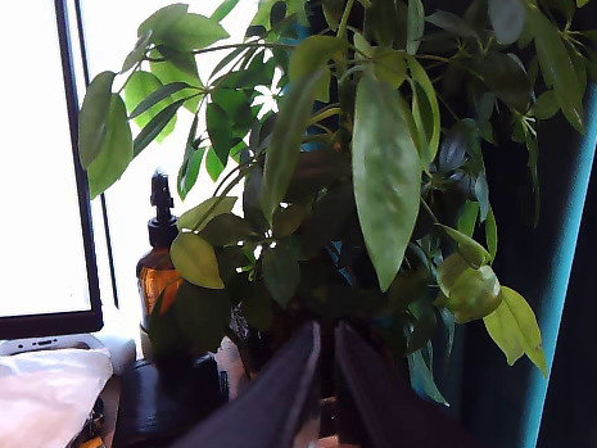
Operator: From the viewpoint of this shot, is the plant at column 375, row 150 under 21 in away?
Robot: yes
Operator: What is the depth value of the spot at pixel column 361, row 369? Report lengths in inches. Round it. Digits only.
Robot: 4
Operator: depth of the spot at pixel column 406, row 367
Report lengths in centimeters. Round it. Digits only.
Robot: 52
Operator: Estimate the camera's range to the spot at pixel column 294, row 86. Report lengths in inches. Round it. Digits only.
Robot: 10
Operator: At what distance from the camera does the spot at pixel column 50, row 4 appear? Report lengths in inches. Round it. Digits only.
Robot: 15
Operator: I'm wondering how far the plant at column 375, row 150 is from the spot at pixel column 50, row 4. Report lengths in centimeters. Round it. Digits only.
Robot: 27
